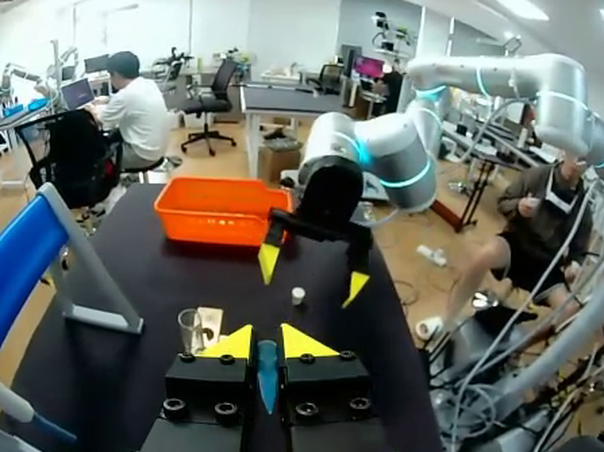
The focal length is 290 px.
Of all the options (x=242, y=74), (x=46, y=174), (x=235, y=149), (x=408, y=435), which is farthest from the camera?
(x=242, y=74)

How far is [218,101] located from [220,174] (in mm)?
899

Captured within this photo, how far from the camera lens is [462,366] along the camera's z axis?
93.7cm

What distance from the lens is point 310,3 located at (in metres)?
3.903

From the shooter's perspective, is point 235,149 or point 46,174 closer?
point 46,174

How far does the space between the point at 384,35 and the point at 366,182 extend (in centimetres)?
129.4

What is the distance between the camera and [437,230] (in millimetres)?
2222

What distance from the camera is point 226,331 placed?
0.440 m

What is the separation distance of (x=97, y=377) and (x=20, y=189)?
305.1 cm

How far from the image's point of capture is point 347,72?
4.463 metres

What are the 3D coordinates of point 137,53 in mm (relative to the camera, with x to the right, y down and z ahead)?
(-2921, -3213, 3918)

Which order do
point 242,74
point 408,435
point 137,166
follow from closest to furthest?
point 408,435 → point 137,166 → point 242,74

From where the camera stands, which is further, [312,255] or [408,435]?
[312,255]

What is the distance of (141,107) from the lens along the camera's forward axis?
1.462 m

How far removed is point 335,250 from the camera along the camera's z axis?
65.2 centimetres

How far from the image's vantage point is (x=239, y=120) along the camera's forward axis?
12.436 ft

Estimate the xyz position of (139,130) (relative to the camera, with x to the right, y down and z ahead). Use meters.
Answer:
(-1.010, -0.613, 1.533)

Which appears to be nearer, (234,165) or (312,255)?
(312,255)

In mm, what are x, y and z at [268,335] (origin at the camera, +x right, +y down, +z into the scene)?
(-52, 181, 448)

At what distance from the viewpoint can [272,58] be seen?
4419 mm

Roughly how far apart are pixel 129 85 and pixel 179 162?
45.71 inches

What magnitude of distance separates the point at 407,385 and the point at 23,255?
0.554 metres

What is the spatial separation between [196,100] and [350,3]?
3.574 m
